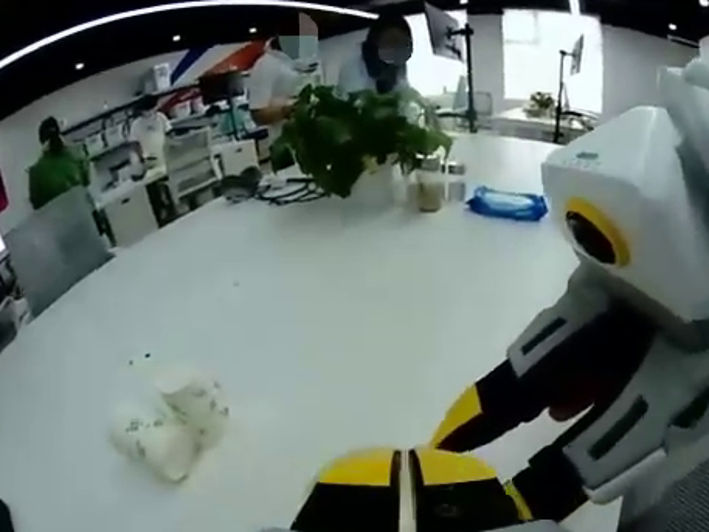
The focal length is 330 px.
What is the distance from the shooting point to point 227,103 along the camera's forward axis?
11.181 ft

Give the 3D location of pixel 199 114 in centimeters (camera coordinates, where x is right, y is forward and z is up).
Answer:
(-230.9, 400.9, 221.1)

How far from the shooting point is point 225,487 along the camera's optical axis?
0.789 feet

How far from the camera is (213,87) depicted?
3.125 meters

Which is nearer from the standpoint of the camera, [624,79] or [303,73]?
[303,73]

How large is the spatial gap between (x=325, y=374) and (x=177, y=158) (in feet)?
9.104

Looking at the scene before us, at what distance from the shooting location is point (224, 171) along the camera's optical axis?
2758 mm

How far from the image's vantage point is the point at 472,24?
163.31 inches

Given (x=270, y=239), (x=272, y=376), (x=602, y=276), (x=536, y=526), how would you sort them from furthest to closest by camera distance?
(x=270, y=239) > (x=272, y=376) > (x=602, y=276) > (x=536, y=526)

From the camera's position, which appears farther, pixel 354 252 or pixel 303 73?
pixel 303 73

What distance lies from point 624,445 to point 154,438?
0.340m

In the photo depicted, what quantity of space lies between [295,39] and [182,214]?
1.832 metres

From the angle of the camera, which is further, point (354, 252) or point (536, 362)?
point (354, 252)

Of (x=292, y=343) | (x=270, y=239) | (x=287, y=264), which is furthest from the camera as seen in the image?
(x=270, y=239)

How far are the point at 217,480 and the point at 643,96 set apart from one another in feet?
18.959

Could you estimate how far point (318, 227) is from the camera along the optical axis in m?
0.715

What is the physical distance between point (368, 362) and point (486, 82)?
5612 mm

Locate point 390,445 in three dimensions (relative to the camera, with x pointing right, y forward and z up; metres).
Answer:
(0.029, 0.266, -0.164)

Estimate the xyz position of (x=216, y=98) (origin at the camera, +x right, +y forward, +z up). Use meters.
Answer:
(-1.650, 3.197, 1.938)

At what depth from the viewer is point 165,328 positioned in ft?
1.552

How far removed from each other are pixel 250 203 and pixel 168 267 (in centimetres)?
36.2

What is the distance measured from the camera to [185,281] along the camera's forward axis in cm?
59.8

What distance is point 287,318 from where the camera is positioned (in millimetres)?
452
